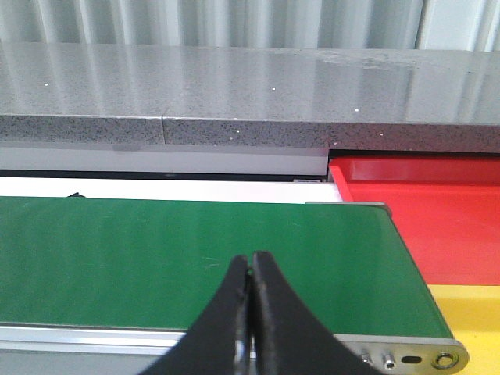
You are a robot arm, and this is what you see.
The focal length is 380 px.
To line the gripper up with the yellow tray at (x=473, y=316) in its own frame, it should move 17.8 cm right and 14.4 cm down.
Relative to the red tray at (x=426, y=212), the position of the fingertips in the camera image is lower.
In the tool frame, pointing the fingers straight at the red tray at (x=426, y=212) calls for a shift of 21.5 cm right and 13.6 cm down.
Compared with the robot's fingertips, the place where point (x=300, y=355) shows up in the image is lower.
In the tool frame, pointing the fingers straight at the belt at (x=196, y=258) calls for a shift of 4.3 cm left and 8.8 cm down.
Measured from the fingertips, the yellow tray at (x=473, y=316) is 27.7 cm away.
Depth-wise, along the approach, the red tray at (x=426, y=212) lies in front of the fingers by 33.8 cm.
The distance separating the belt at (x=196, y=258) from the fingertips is 18.0 cm.
